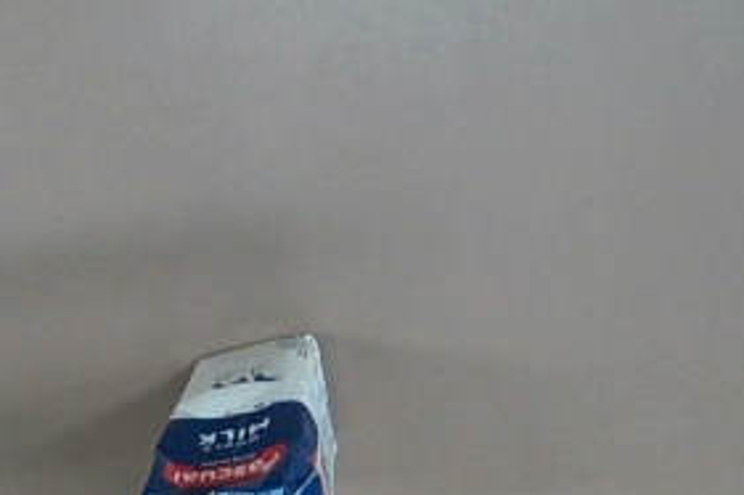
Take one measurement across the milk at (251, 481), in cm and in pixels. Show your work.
Actual span ≈ 8.1 cm
Opposite edges: (146, 481), (332, 481)
Span in the image = 332 − 146 = 186 px
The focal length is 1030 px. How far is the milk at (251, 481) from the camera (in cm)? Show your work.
Depth = focal length × actual span ÷ span in the image = 1030 × 8.1 ÷ 186 = 44.9 cm
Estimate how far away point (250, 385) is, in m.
0.532
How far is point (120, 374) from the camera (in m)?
0.621
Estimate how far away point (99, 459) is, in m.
0.630
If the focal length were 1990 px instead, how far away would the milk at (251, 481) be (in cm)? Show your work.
Depth = focal length × actual span ÷ span in the image = 1990 × 8.1 ÷ 186 = 86.7 cm
